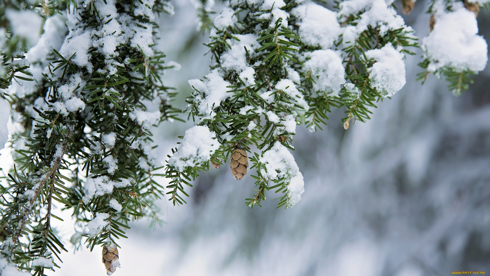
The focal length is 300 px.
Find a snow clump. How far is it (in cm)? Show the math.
Position in the image: (284, 170)
Edge pixels: (270, 149), (300, 200)
Size in pixels = √((300 - 270)² + (200 - 149)²) = 59 px
Physical size ≈ 3.8 cm
Depth = focal length · physical size / size in pixels = 300 · 3.8 / 59 = 19.3 cm
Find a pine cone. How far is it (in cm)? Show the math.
Position in the image: (239, 163)
Edge pixels: (238, 180), (239, 148)
Size in pixels = √((239 - 238)² + (180 - 148)²) = 32 px
Physical size ≈ 2.0 cm
Depth = focal length · physical size / size in pixels = 300 · 2.0 / 32 = 18.8 cm
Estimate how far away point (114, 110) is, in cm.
20.6
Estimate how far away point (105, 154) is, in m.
0.206
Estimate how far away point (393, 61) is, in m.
0.220
